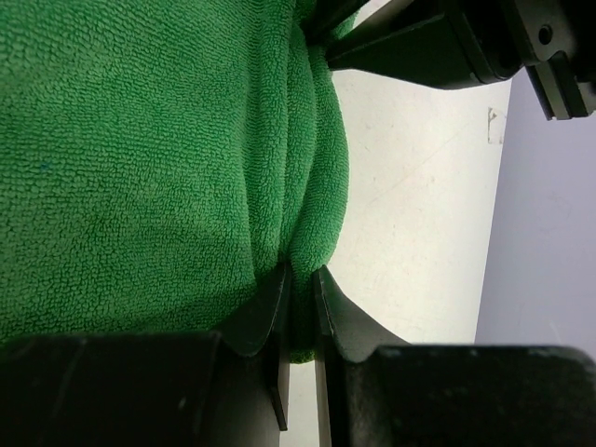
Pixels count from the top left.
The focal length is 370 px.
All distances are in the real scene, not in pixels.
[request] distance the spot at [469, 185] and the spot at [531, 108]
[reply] roughly 27.5cm
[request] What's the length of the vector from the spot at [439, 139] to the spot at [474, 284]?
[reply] roughly 22.4cm
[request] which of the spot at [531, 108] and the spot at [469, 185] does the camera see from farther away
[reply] the spot at [531, 108]
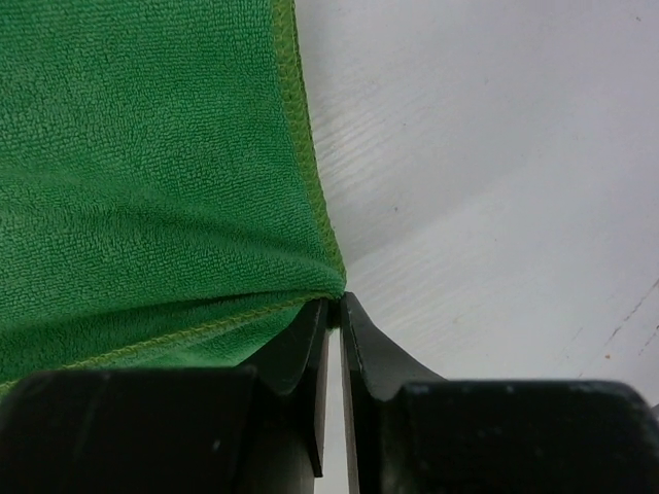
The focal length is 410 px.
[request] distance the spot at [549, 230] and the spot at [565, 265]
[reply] roughly 2.6cm
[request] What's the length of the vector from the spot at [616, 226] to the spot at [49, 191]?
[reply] roughly 23.8cm
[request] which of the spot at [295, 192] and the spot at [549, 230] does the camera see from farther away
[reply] the spot at [549, 230]
